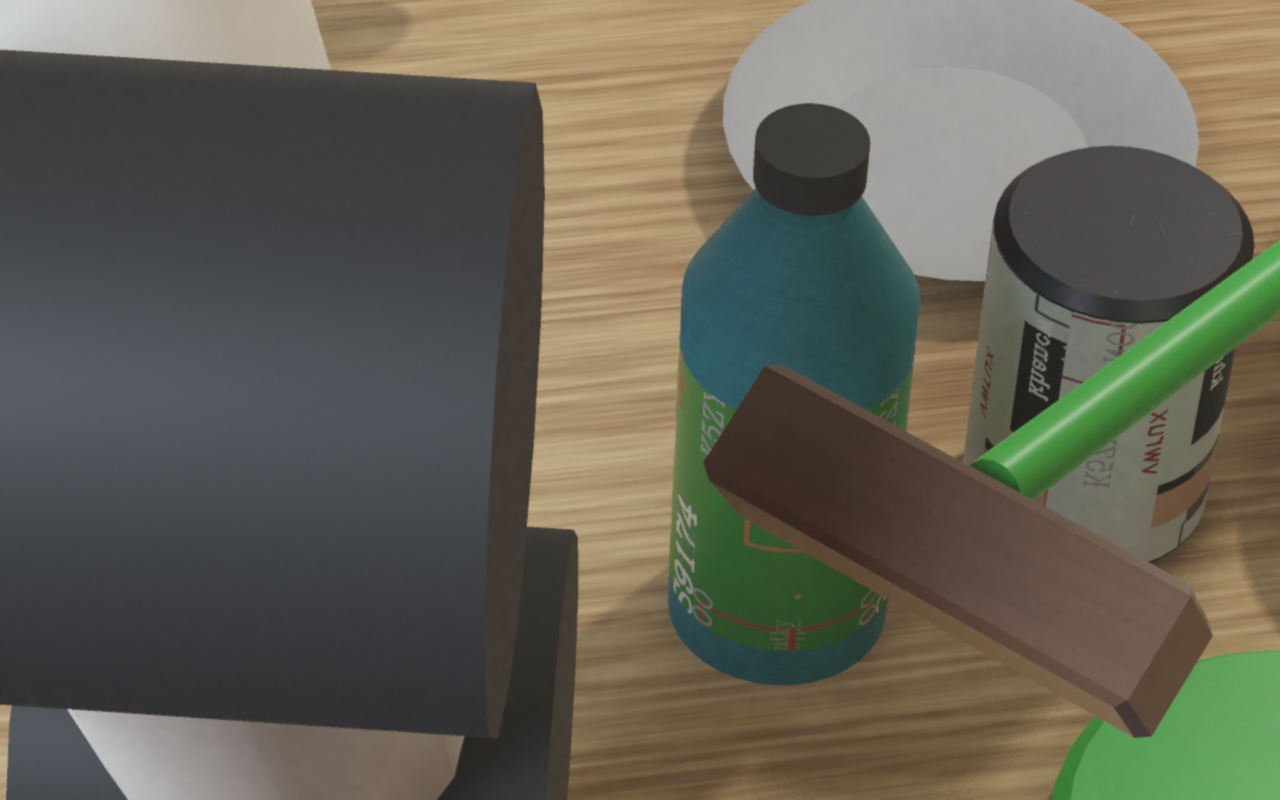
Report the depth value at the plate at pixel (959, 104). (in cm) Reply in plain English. Maybe 121.4cm.
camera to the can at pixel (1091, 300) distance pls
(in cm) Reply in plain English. Roughly 99.1cm from the viewpoint.
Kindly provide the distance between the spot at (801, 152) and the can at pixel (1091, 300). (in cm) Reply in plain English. I get 11.2cm.
